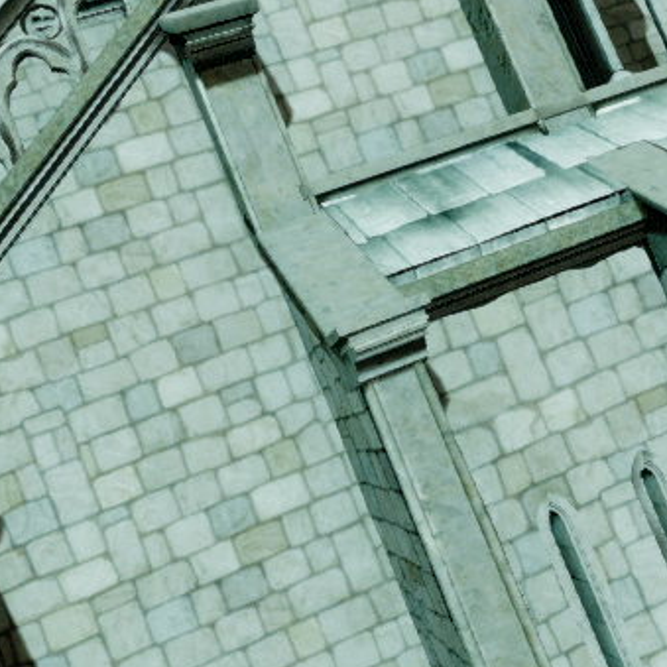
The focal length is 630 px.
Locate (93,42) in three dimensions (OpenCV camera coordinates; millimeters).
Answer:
(-3415, -4072, 9192)

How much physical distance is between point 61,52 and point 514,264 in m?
4.79

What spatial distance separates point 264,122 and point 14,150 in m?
2.39

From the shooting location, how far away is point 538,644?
4.47 metres

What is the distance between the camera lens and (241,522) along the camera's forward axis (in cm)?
580

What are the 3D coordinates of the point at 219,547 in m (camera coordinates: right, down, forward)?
(-1.08, 2.03, 5.71)

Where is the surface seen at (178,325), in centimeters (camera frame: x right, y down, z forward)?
(-152, -5, 608)

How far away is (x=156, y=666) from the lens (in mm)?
5401

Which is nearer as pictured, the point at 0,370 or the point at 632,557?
the point at 632,557

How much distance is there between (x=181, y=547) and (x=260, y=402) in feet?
5.09

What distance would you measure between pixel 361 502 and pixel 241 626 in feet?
5.29

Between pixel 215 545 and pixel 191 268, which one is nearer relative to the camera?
pixel 215 545

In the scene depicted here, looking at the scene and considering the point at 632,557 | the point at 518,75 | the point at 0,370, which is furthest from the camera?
the point at 518,75

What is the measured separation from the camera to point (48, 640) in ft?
17.4

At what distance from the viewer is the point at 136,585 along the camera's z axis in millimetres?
5517

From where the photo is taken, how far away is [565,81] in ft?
22.6

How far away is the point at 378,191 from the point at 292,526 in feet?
10.9

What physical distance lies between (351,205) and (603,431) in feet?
10.0

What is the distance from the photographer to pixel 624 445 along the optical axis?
18.2 feet

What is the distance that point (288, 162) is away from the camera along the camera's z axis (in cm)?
616

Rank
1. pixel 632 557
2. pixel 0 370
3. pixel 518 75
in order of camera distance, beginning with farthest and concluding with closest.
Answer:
pixel 518 75, pixel 0 370, pixel 632 557

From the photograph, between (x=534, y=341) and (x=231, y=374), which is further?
(x=231, y=374)

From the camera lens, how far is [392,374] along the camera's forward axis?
15.5 ft
